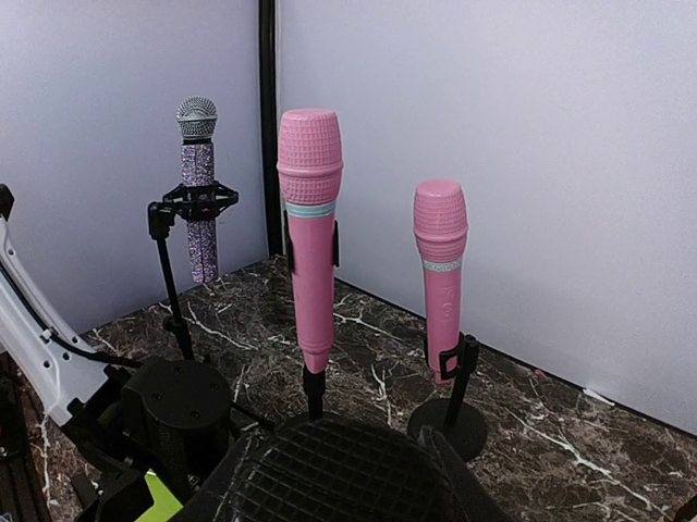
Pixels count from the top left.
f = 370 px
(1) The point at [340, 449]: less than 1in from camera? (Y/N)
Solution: N.
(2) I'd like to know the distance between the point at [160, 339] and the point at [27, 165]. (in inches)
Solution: 17
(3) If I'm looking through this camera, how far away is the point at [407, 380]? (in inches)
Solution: 22
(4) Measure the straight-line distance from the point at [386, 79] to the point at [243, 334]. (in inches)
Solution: 21
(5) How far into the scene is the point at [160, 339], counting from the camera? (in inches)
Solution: 25
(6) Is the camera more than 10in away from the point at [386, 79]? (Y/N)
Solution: Y.
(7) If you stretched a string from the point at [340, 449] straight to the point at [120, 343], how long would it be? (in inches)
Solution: 28
